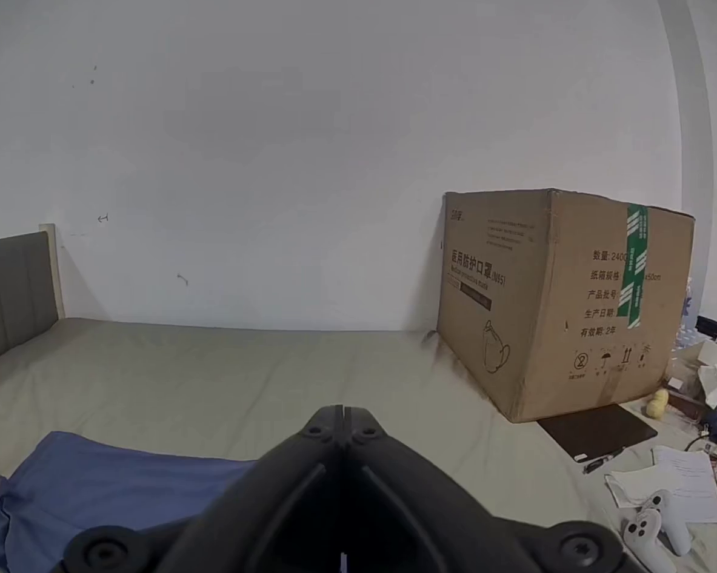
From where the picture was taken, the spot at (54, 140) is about 93.5 centimetres away.
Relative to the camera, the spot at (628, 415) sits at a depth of 65.0 centimetres.
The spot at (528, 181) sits 118.2 centimetres from the camera.
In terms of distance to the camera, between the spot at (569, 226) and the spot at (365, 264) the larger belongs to the spot at (365, 264).
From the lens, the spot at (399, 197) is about 114.9 centimetres away.
